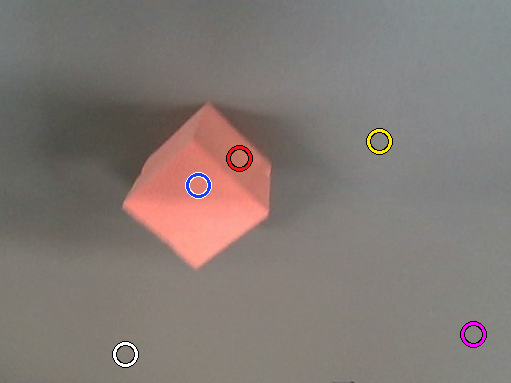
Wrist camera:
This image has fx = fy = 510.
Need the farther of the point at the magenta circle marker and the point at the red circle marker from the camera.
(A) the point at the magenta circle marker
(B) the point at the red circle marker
(A)
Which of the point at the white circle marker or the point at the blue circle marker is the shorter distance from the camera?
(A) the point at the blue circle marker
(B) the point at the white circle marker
(A)
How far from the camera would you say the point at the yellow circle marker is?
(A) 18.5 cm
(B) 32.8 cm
(B)
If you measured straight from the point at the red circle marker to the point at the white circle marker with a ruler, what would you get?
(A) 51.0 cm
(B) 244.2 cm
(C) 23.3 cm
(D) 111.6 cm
(C)
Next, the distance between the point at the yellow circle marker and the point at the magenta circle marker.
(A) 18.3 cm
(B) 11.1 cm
(A)
